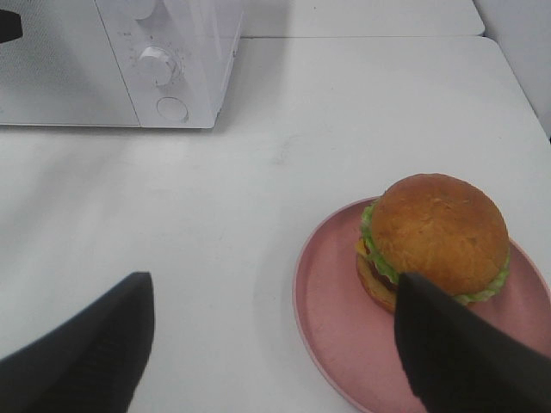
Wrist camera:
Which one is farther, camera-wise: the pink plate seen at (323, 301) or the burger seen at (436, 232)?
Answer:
pink plate
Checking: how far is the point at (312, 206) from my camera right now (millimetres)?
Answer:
463
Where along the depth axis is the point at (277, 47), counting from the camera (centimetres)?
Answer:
68.1
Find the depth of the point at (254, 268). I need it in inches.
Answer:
16.3
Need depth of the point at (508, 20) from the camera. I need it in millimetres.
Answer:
638
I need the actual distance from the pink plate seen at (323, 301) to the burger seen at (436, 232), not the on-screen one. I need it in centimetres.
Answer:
12.4
